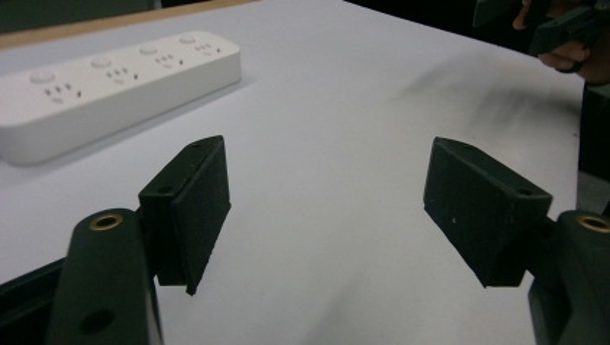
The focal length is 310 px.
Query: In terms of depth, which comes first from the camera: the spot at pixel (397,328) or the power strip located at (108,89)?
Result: the spot at pixel (397,328)
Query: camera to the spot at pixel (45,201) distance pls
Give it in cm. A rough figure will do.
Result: around 18 cm
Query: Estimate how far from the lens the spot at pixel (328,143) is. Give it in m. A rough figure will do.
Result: around 0.26 m
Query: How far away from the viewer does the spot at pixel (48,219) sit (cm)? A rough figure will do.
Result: around 17 cm
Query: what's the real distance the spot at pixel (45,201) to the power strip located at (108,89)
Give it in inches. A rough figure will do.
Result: around 4 in
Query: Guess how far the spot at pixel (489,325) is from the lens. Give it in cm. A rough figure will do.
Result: around 16 cm
